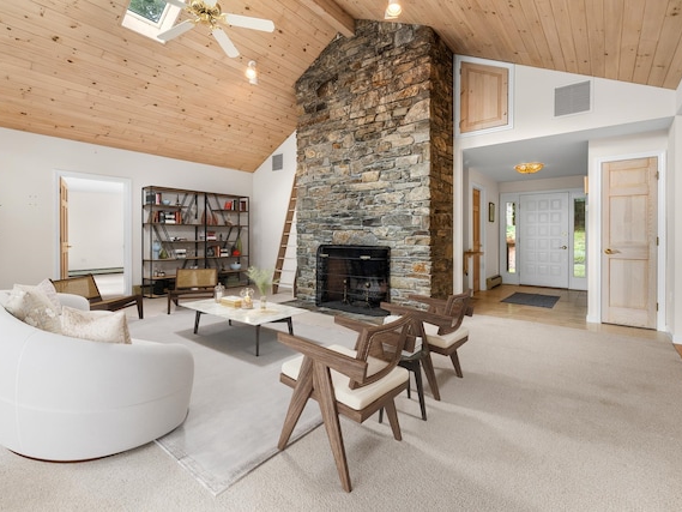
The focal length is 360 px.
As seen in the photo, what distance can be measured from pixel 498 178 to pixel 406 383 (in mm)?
6879

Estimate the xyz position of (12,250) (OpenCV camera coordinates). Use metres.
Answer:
(-4.73, -0.09, 5.02)

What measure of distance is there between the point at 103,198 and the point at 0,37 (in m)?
7.13

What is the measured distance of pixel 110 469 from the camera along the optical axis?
66.3 inches

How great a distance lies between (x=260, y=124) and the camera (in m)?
6.72

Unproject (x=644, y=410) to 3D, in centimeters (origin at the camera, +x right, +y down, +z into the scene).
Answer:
(196, 100, 240)

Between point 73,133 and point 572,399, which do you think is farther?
point 73,133

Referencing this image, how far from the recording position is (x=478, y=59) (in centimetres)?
492

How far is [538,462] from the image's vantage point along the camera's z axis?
6.05ft

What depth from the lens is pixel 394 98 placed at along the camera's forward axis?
4.83 metres

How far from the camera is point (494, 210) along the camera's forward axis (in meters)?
8.08

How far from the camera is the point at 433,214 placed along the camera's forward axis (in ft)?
15.2

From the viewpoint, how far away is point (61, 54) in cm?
413

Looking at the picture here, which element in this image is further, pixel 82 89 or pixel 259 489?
pixel 82 89

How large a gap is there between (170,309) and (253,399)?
3.39m

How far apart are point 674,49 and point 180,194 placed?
23.5 ft

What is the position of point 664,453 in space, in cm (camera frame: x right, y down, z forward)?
(168, 103, 193)

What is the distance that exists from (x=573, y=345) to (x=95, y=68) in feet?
21.1

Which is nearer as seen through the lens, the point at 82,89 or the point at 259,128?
the point at 82,89

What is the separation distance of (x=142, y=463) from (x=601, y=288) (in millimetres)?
5262

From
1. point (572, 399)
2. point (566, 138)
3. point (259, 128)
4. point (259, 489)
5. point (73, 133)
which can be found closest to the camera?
point (259, 489)

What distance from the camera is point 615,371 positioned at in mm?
3085

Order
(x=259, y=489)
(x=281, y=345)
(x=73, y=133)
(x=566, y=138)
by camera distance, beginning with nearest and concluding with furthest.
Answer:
(x=259, y=489)
(x=281, y=345)
(x=566, y=138)
(x=73, y=133)
